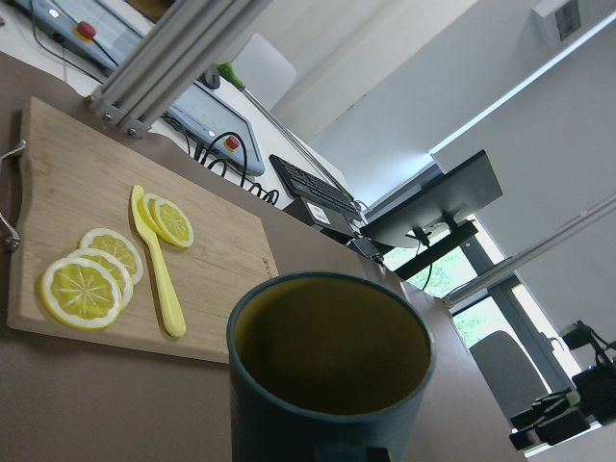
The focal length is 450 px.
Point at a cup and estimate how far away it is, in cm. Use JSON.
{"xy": [321, 384], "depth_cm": 21.5}
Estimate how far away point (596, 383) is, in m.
0.597
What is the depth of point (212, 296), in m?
0.459
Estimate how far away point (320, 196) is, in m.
1.302
